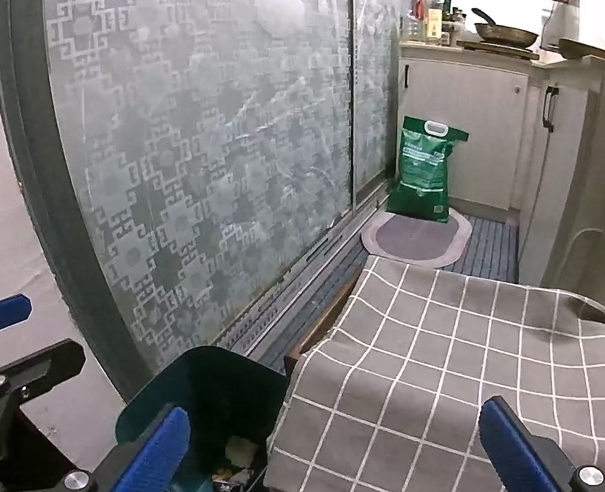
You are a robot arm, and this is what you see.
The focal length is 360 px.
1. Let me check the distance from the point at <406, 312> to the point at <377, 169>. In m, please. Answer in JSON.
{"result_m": 1.318}
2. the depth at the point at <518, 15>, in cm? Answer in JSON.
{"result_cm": 130.2}
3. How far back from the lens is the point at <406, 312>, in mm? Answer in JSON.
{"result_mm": 328}
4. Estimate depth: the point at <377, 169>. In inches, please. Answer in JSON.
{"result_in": 61.5}
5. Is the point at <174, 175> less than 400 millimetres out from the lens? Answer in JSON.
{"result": false}
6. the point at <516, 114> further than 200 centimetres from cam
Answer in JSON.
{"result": false}
